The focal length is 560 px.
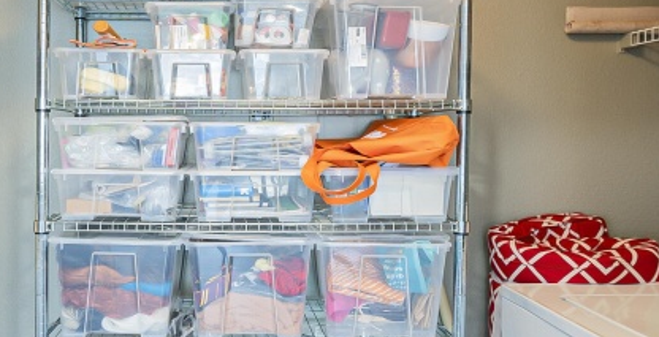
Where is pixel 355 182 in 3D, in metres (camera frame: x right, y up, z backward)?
(0.05, -0.03, -1.33)

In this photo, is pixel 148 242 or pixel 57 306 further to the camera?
pixel 57 306

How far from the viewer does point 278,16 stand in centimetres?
135

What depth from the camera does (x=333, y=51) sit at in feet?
4.60

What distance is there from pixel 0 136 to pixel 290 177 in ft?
3.05

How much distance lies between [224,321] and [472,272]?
843mm

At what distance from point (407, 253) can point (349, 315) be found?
209mm

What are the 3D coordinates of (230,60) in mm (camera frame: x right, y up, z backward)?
(-244, 261, -1338)

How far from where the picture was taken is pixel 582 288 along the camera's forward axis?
1.48 meters

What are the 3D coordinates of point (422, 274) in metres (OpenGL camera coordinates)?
(0.22, -0.26, -1.45)

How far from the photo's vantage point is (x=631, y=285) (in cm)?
153

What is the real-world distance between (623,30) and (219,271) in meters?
1.43

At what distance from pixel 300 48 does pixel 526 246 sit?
83cm

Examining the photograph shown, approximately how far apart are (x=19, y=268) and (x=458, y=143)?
4.35ft

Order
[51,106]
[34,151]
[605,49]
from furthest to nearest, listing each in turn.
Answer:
1. [605,49]
2. [34,151]
3. [51,106]

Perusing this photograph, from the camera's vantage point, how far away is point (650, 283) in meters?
1.56

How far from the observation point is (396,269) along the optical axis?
143cm

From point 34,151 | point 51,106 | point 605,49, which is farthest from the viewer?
point 605,49

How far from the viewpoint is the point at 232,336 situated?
150 cm

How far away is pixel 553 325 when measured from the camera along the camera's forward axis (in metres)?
1.28

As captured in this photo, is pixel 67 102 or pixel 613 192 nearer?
pixel 67 102

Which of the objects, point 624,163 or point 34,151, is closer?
point 34,151

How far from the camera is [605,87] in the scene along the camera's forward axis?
1.89 meters
